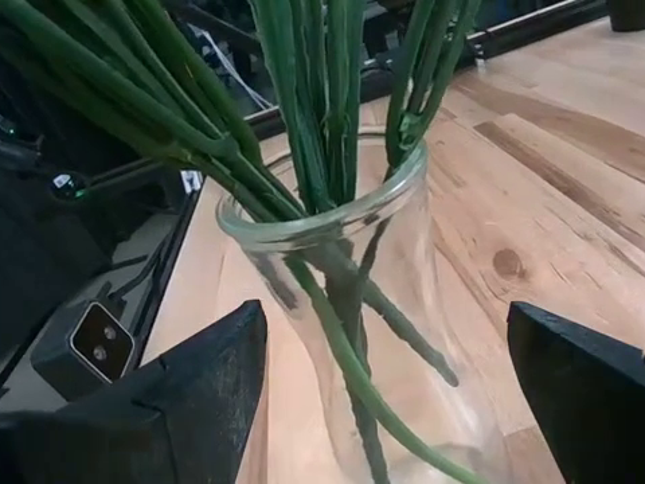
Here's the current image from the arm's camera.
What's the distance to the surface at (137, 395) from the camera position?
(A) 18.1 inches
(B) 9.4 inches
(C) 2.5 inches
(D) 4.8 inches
C
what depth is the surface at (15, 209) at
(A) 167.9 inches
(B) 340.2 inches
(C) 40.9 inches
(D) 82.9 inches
D
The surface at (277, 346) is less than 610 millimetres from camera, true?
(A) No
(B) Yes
B
